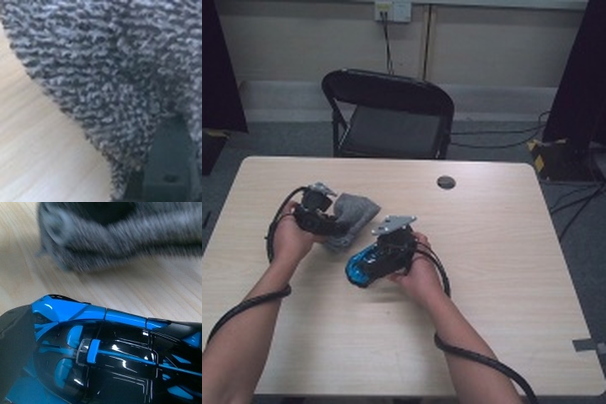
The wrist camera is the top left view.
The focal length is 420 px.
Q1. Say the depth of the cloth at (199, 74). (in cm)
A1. 8.1cm

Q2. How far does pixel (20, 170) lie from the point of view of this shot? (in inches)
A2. 6.1in

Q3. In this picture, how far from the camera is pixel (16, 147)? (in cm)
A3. 16.0cm

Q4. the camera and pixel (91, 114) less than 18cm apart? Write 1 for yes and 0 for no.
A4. 1

